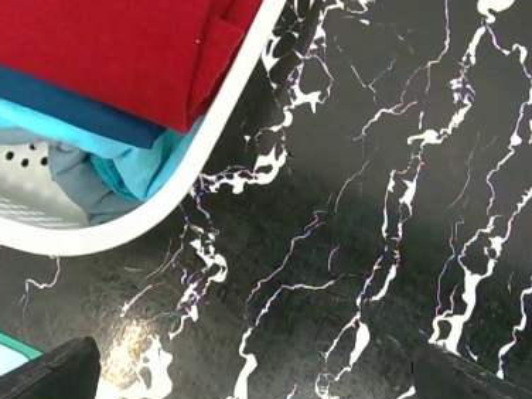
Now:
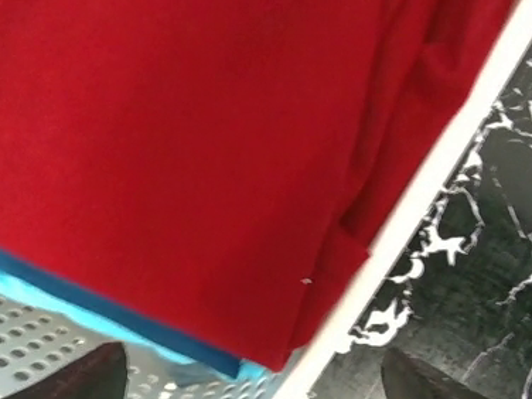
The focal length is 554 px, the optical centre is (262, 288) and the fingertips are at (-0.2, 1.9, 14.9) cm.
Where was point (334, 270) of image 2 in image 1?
[219, 44]
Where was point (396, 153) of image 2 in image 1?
out of view
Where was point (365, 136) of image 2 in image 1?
out of view
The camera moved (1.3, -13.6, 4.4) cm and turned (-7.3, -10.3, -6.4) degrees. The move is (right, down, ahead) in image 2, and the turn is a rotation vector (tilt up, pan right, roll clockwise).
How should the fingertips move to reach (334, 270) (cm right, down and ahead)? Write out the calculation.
In image 1: (219, 44)
Lens distortion: small
Without the rotation = (219, 44) rotated by (7.3, 10.3, 6.4) degrees = (353, -46)
Parallax in y = -46 - 270 = -316 px
Pixels from centre = -46 - 288 = -334 px
Depth = (focal length × move down - pixels from centre × move ahead) / parallax = (554 × (-13.6) - (-334) × 4.4) / (-316) = (-7534.4 - (-1469.6)) / (-316) = -6064.8 / (-316) = 19.2 cm
Right of the camera = (x - centre x) × depth / focal length = (334 - 262) × 19.2 / 554 = 2.5 cm
Down from the camera = (y - centre y) × depth / focal length = (270 - 288) × 19.2 / 554 = -0.6 cm
Offset = (right, down, depth) - fingertips = (2.5, -0.6, 19.2) - (-0.2, 1.9, 14.9) = (2.7, -2.5, 4.3) cm
Between the fingers? no
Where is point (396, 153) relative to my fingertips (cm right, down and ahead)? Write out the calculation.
In image 1: out of view, so can't triangulate
Depth by eye ≈ 19.6 cm
Right of the camera = (x - centre x) × depth / focal length = (396 - 262) × 19.6 / 554 = 4.7 cm
Down from the camera = (y - centre y) × depth / focal length = (153 - 288) × 19.6 / 554 = -4.8 cm
Offset = (right, down, depth) - fingertips = (4.7, -4.8, 19.6) - (-0.2, 1.9, 14.9) = (4.9, -6.7, 4.7) cm
Between the fingers? no
